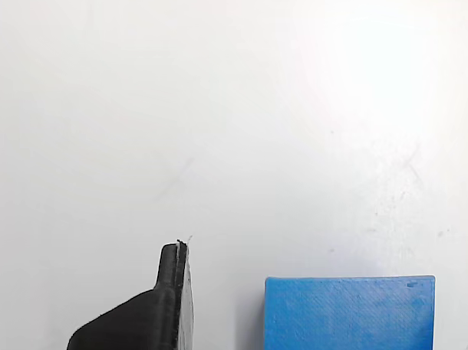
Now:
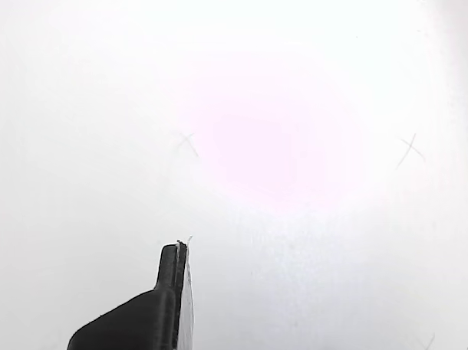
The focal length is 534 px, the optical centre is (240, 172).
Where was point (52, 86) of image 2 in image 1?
[461, 104]
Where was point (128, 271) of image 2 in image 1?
out of view
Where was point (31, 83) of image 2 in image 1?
[435, 98]
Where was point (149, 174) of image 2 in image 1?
out of view
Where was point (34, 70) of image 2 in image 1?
[433, 81]
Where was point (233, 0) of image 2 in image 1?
out of view
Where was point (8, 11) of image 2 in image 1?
[366, 0]
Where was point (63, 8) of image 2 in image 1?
[434, 7]
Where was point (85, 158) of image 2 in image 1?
out of view
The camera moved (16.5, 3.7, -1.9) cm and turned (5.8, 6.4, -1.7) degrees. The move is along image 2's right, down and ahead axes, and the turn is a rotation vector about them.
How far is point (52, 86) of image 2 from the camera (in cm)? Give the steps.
Same point in image 1: (461, 104)
Lens distortion: too large to triangulate
Depth by eye ≈ 24.2 cm
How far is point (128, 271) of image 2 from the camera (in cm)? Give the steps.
Same point in image 1: out of view, so can't triangulate
Depth by eye ≈ 21.1 cm
